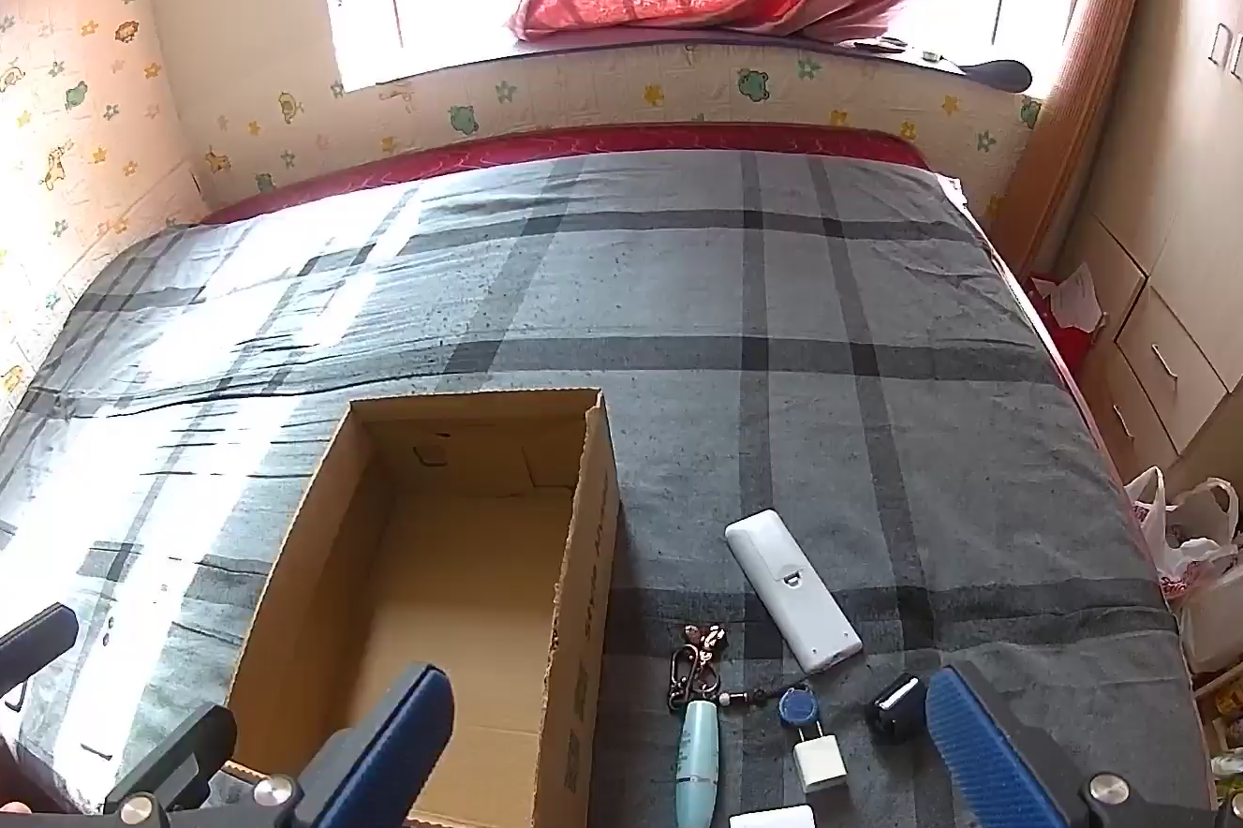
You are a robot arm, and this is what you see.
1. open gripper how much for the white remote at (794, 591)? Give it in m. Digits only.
0.045
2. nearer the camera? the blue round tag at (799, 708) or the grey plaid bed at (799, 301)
blue round tag
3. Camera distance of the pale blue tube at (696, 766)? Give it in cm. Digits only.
33.1
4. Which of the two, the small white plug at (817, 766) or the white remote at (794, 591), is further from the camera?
white remote
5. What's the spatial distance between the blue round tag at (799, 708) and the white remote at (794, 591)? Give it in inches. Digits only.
3.4
